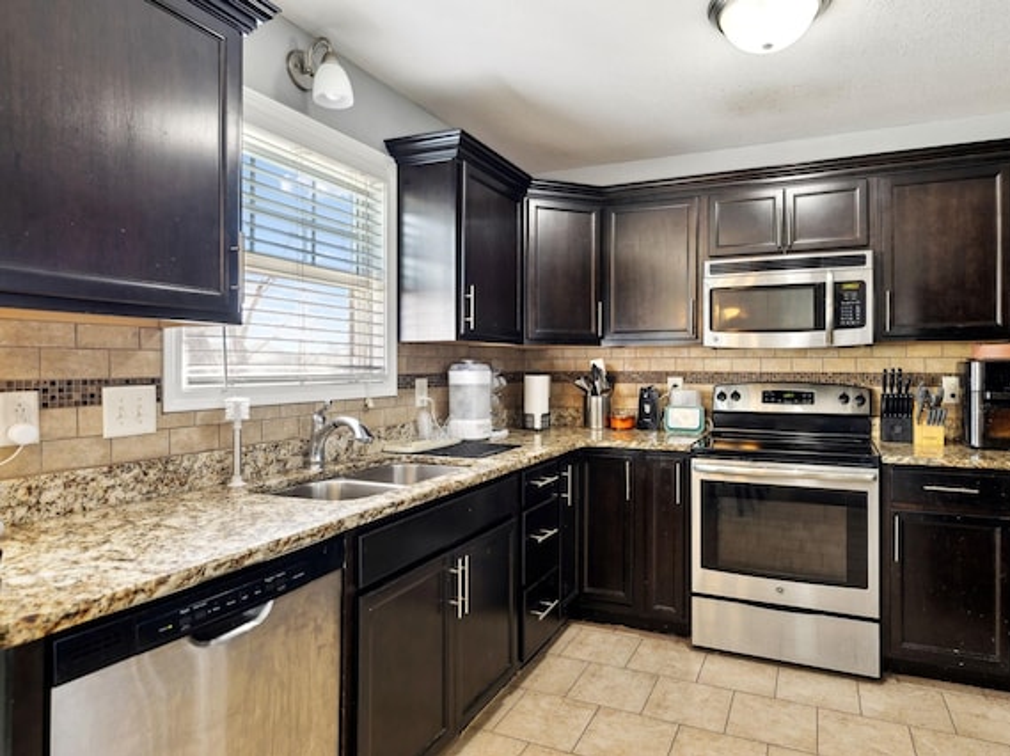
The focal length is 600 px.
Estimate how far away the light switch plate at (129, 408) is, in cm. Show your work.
Opposite edges: (101, 410), (157, 410)
Actual span ≈ 15.2 cm
Span in the image = 157 - 101 = 56 px
Depth = focal length × actual span / span in the image = 600 × 15.2 / 56 = 162.9 cm
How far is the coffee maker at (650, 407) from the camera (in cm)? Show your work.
Opposite edges: (649, 385), (649, 430)
Actual span ≈ 26.1 cm
Span in the image = 430 - 385 = 45 px
Depth = focal length × actual span / span in the image = 600 × 26.1 / 45 = 348.0 cm
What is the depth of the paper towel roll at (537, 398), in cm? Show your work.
Opposite edges: (537, 373), (536, 430)
Actual span ≈ 32.8 cm
Span in the image = √((537 - 536)² + (430 - 373)²) = 57 px
Depth = focal length × actual span / span in the image = 600 × 32.8 / 57 = 345.3 cm
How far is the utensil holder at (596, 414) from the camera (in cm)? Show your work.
Opposite edges: (596, 394), (596, 430)
Actual span ≈ 20.8 cm
Span in the image = 430 - 394 = 36 px
Depth = focal length × actual span / span in the image = 600 × 20.8 / 36 = 346.7 cm
